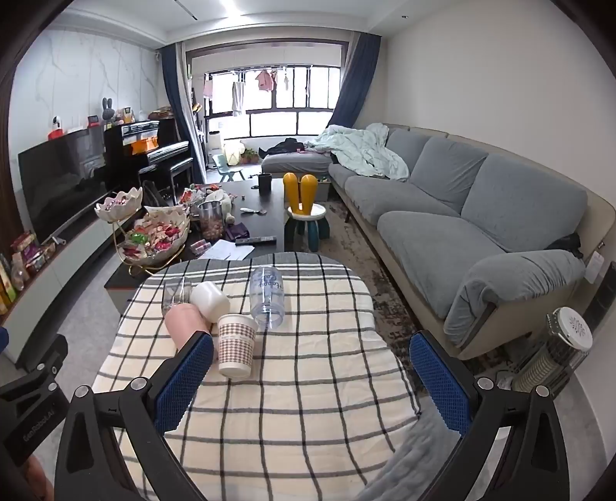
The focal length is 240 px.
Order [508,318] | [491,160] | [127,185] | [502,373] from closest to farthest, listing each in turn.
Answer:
1. [508,318]
2. [502,373]
3. [491,160]
4. [127,185]

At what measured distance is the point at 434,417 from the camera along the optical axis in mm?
243

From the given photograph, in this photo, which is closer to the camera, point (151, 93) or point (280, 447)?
point (280, 447)

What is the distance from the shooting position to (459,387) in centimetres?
6.2

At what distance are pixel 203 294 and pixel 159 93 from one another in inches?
149.95

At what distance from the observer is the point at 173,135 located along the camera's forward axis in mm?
2840

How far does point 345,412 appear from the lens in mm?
292

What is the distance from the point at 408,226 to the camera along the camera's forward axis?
103.0 cm

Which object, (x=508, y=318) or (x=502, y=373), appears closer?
(x=508, y=318)

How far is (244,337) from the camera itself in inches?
13.95

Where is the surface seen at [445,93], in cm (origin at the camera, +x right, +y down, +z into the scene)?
(128.7, -152.5, 162.1)

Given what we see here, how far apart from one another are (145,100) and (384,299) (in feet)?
12.059

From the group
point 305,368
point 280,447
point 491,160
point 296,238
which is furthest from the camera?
point 296,238

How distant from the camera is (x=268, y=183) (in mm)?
1487

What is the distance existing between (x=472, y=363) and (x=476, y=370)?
40mm

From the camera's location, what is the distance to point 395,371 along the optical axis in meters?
0.350

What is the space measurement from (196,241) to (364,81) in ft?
10.651

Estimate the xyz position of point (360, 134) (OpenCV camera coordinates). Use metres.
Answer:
(0.586, -1.331, 2.449)

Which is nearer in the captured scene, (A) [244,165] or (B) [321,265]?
(B) [321,265]

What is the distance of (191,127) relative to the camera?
2.829 metres

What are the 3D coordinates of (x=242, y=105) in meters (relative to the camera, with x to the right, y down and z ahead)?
(-1.217, -2.722, 3.737)

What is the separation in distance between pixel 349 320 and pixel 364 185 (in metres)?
1.287

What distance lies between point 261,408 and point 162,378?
0.298m
